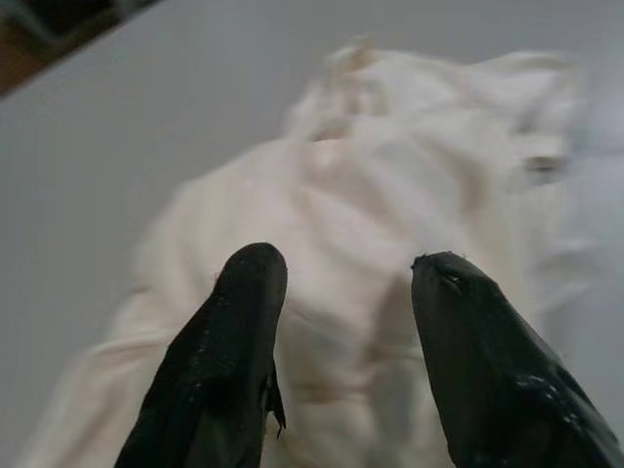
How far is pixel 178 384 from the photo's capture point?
60 millimetres

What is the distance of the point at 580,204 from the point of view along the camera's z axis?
171 mm

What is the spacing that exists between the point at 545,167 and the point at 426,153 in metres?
0.072

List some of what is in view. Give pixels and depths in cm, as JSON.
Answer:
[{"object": "crumpled white cloth garment", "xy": [389, 223], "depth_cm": 13.2}]

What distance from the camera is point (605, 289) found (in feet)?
0.494

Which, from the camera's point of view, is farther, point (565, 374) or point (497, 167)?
point (497, 167)

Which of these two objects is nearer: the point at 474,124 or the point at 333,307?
the point at 333,307

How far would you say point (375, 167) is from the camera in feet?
0.481

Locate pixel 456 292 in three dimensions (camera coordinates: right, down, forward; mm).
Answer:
(27, 10, 77)

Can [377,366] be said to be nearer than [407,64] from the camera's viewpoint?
Yes

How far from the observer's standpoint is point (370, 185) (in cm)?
14.3

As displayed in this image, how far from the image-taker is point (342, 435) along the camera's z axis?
11.2 centimetres

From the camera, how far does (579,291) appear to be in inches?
6.00

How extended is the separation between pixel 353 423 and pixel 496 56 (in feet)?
0.754

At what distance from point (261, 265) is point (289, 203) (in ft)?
0.237

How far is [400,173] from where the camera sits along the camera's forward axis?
146 mm

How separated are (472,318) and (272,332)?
3.7cm

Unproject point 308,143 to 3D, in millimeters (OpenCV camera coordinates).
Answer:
(-4, -45, 185)
